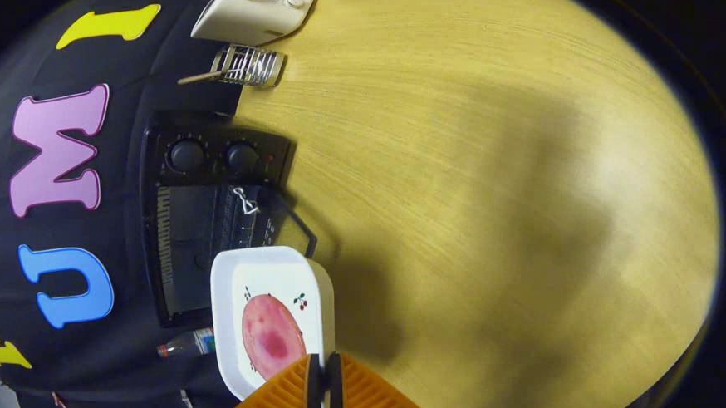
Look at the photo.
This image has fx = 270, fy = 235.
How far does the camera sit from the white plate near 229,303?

21.7 cm.

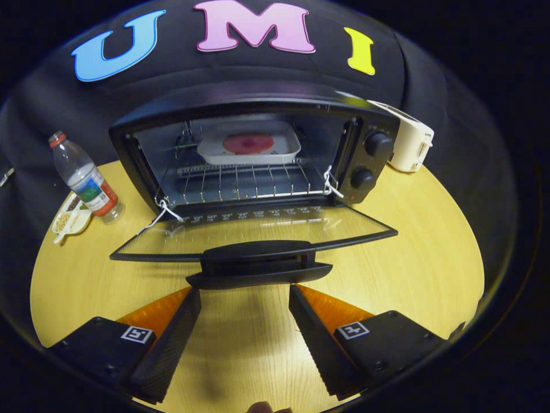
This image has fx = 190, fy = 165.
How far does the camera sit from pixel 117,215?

26.0 cm.

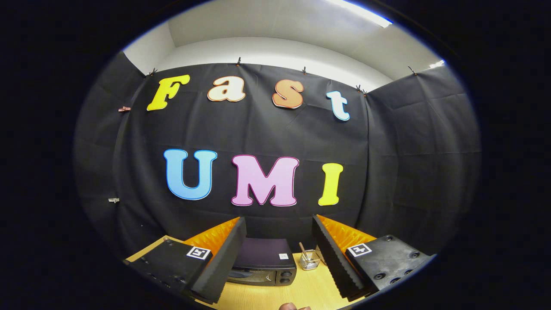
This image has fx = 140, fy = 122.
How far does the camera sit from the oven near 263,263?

33.8 cm.

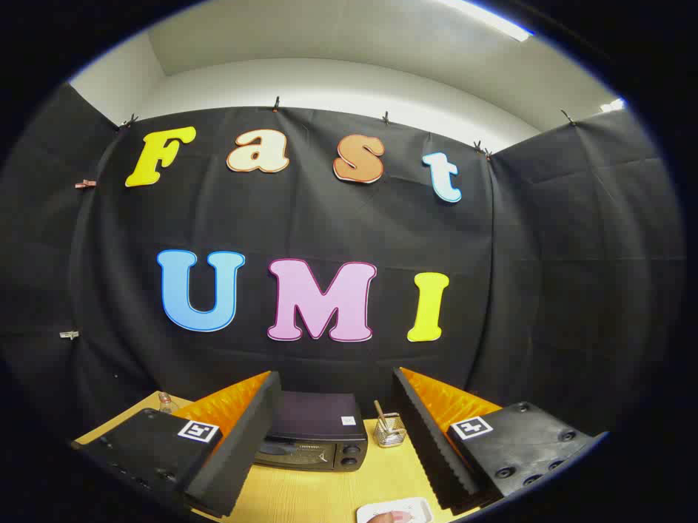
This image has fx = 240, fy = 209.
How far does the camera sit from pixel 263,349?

71.1 cm.

